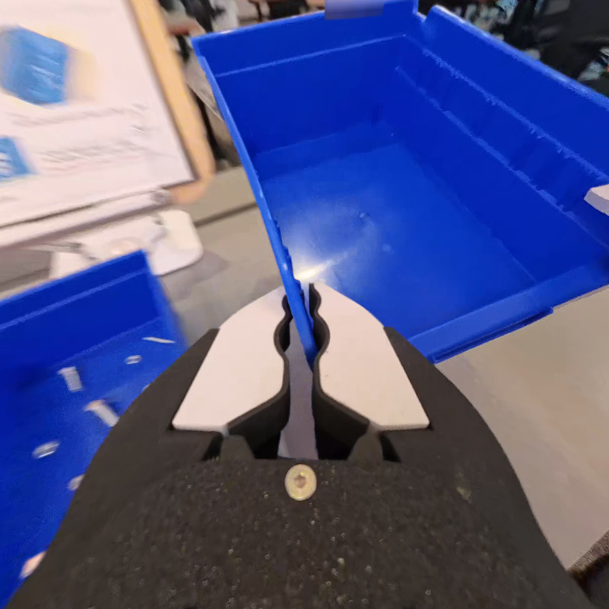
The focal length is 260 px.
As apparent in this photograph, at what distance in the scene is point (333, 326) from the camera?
95 mm

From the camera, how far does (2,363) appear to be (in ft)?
0.925

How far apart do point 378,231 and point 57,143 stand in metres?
0.343

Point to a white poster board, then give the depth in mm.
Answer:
[82,115], 267 mm

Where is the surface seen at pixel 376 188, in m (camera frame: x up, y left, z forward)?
(0.120, -0.074, 0.264)

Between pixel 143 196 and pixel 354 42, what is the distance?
0.878 feet

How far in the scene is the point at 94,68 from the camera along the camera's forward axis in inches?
10.27

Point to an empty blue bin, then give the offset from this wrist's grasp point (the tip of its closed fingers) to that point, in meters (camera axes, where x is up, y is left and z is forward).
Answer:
(395, 211), offset (0.082, -0.090, 0.107)

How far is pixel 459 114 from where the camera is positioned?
0.728ft

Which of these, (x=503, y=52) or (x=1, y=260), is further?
(x=1, y=260)

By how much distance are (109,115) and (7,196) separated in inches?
5.27

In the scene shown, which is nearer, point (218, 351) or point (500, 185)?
point (218, 351)

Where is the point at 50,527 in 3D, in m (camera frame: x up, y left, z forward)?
(-0.196, 0.223, 0.225)

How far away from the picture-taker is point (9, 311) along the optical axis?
0.258 metres

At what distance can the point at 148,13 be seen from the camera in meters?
0.265

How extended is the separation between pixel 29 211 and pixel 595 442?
2.017 ft

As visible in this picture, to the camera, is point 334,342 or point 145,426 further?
point 334,342

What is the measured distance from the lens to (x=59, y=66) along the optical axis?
252 mm

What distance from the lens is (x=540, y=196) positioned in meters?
0.183
